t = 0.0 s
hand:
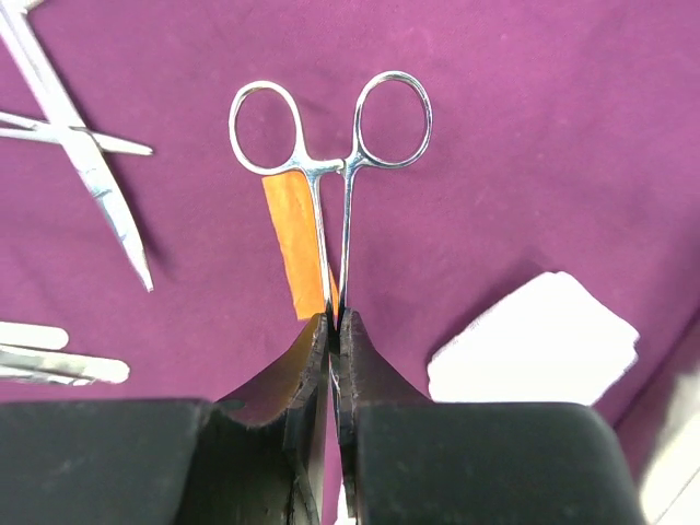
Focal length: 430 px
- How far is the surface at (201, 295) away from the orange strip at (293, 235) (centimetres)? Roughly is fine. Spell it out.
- five centimetres
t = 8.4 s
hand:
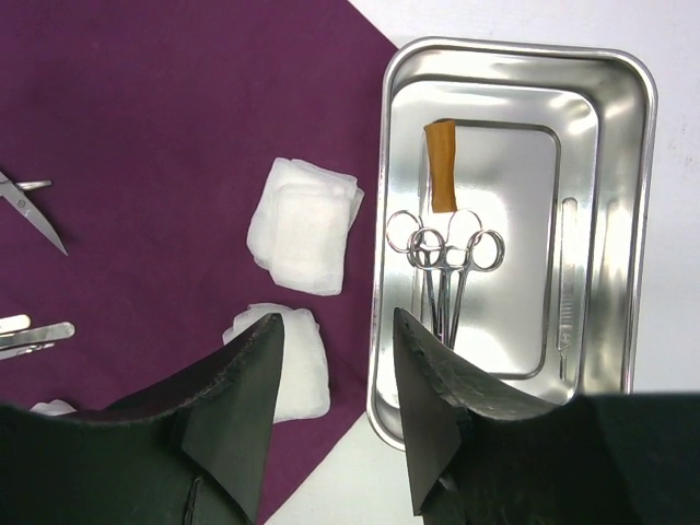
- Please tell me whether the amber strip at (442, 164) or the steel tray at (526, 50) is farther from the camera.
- the amber strip
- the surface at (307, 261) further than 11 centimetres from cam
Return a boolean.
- true
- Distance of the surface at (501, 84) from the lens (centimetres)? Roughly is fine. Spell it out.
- twenty-nine centimetres
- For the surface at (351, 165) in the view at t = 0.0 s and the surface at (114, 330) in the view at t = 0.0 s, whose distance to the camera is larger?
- the surface at (114, 330) in the view at t = 0.0 s
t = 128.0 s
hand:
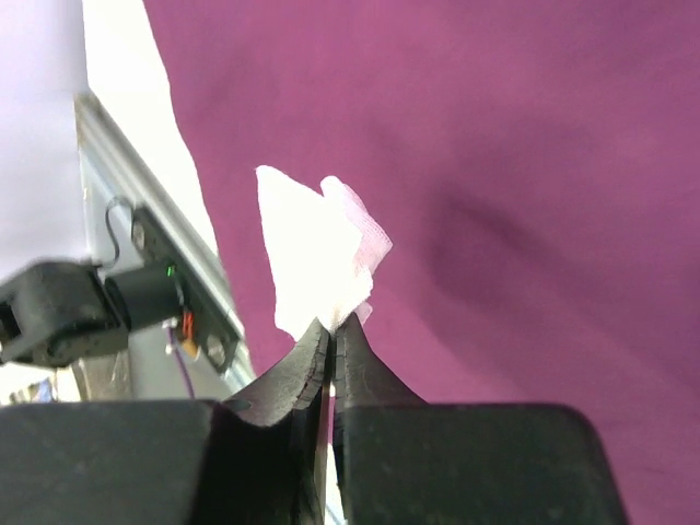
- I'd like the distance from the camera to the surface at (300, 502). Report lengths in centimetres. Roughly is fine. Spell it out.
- six centimetres
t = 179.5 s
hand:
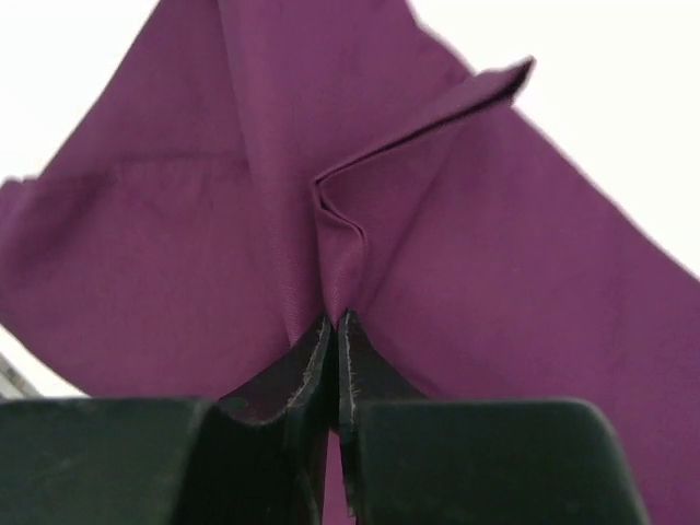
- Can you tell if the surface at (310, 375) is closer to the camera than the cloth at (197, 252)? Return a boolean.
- true
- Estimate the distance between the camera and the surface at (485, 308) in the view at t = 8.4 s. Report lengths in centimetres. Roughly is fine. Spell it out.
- twenty-nine centimetres
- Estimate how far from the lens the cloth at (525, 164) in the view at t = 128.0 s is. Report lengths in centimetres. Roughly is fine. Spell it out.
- sixteen centimetres
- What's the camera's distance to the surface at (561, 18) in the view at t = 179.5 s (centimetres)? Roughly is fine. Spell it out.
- twenty-four centimetres
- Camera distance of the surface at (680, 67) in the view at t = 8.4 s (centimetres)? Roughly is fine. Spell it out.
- twenty-nine centimetres
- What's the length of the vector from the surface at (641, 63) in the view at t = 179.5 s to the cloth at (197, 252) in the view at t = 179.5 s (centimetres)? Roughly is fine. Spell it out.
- twenty-six centimetres
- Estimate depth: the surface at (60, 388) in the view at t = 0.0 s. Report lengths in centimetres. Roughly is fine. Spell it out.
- twenty centimetres
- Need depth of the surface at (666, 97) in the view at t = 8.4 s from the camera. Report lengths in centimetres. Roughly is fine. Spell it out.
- twenty-nine centimetres
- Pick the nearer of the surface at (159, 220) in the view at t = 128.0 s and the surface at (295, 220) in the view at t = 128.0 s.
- the surface at (295, 220) in the view at t = 128.0 s
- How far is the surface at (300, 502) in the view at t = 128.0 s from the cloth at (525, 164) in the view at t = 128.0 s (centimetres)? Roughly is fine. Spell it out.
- fourteen centimetres
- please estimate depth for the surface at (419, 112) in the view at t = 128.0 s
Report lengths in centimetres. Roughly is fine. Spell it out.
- nineteen centimetres
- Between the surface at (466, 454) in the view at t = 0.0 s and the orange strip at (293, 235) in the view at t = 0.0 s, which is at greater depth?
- the orange strip at (293, 235) in the view at t = 0.0 s
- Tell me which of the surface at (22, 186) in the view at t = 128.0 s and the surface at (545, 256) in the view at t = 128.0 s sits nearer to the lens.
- the surface at (545, 256) in the view at t = 128.0 s
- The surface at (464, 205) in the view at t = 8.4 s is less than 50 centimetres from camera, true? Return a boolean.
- true
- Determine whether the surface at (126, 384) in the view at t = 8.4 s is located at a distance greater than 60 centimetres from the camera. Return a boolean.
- false
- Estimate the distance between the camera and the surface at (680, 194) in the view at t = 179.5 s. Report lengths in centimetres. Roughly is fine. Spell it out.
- twenty-three centimetres
